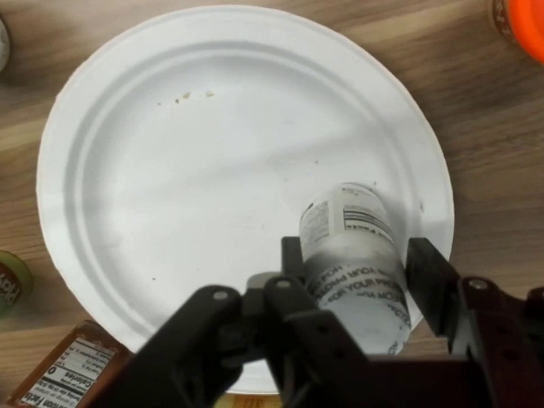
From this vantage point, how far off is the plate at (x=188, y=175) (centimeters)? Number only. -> 23.4
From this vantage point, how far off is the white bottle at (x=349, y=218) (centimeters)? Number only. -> 17.5
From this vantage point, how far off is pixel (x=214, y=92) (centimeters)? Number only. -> 21.5
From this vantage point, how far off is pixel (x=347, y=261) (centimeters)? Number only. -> 15.1
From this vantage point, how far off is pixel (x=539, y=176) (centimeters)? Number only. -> 20.3
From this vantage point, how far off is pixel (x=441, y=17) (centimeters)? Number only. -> 18.6
